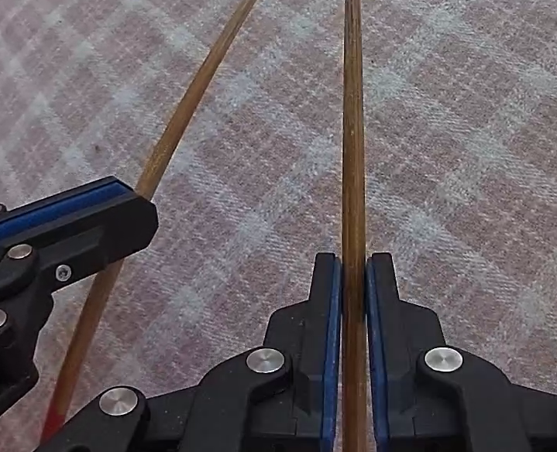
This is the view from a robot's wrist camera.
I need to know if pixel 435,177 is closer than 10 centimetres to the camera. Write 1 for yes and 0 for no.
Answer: 0
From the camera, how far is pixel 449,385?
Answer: Approximately 7.5 centimetres.
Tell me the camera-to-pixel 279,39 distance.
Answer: 20.0 centimetres from the camera.
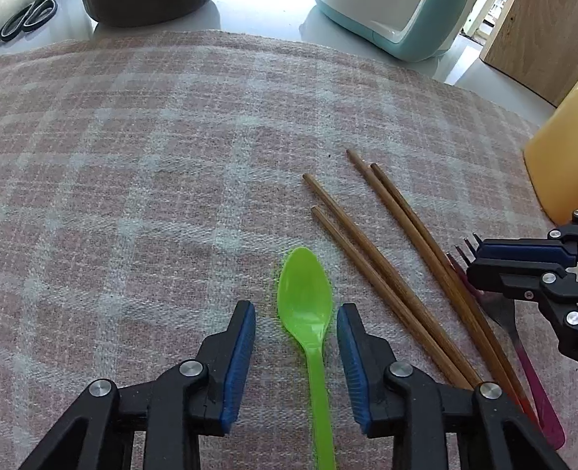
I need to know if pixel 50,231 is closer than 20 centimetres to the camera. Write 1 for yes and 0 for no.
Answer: 1
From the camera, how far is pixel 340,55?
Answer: Approximately 22.4 centimetres.
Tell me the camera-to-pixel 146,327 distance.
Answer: 11.7 centimetres from the camera.
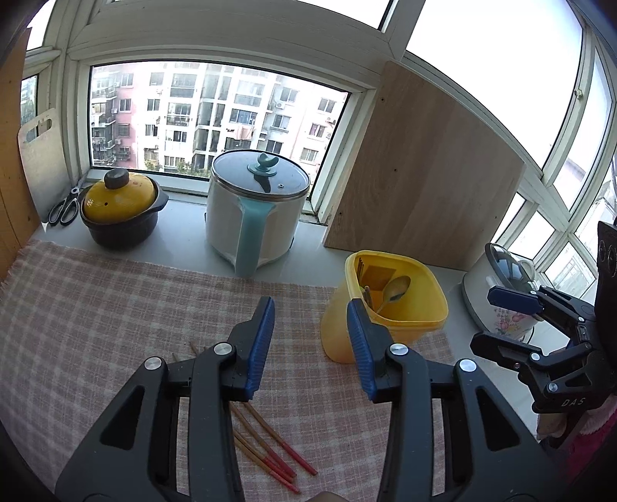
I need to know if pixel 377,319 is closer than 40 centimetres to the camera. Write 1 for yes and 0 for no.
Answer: 1
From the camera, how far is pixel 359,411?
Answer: Approximately 26.8 centimetres.
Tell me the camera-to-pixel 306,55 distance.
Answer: 31.9 centimetres from the camera.
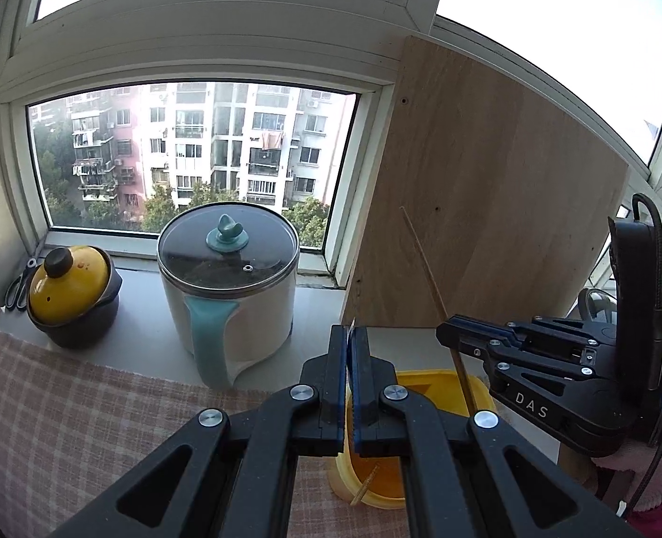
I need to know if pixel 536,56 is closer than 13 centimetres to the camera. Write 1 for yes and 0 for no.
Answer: 0
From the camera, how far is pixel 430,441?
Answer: Approximately 5.9 centimetres.
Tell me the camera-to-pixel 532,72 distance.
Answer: 30.8 centimetres from the camera.
